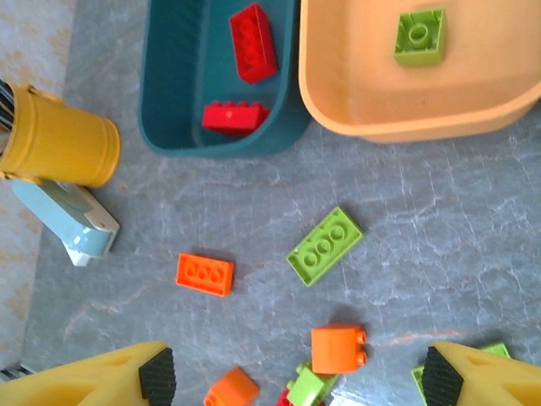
1. If the gripper stays where it is, which is closer to its fingertips, the yellow cup or the green oblong lego at (325, 245)? Return JSON.
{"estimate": "green oblong lego"}
2. Seen from the wrist camera, is moving the orange lego at (339, 350) toward the yellow cup a move to the right or to the left? Return JSON.
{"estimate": "left"}
3. The orange lego at (339, 350) is the goal; which way does the yellow cup move relative to the camera: farther or closer? Return JSON.
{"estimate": "closer"}
